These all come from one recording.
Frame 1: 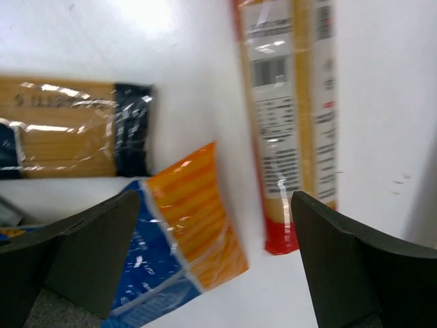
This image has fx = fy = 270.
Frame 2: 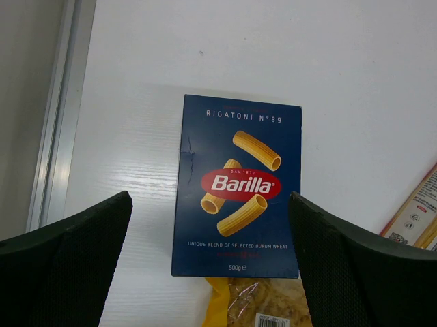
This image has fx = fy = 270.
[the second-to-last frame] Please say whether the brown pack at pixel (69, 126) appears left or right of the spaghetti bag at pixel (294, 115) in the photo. left
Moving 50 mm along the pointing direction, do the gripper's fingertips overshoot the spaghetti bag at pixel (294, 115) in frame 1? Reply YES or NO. NO
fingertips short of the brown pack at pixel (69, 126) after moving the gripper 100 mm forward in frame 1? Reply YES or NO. NO
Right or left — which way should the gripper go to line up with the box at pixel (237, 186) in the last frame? right
